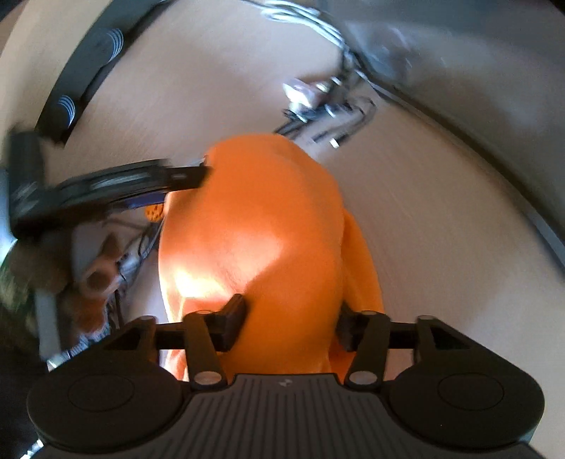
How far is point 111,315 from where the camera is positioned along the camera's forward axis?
413mm

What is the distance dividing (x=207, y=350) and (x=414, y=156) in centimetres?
24.8

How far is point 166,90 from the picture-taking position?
1.103 ft

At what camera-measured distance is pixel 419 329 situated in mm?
77

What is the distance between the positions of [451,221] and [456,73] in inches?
4.37

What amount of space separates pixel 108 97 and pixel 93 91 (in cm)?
3.2

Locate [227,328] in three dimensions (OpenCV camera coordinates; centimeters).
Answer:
(-2.3, 3.4, 9.7)

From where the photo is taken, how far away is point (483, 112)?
118mm

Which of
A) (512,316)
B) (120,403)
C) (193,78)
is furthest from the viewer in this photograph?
(193,78)

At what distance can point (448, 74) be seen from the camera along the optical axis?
12.8 cm

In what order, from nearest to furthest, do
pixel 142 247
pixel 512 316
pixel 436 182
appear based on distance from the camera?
pixel 512 316 < pixel 436 182 < pixel 142 247

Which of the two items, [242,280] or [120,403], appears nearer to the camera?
[120,403]

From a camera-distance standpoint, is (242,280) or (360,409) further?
(242,280)

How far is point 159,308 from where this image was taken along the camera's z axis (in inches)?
14.90

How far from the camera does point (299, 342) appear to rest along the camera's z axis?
0.108m

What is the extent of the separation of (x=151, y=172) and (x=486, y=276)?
0.230 meters

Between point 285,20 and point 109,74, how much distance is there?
282 millimetres

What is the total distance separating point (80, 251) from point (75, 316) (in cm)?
5.2

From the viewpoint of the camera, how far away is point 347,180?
0.274 metres

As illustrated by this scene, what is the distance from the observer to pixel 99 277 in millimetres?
172

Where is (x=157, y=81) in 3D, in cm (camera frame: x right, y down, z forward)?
(-20.2, -24.6, 32.2)

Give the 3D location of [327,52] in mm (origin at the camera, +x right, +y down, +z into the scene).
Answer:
(57, -280, 323)

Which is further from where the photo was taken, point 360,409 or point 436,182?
point 436,182
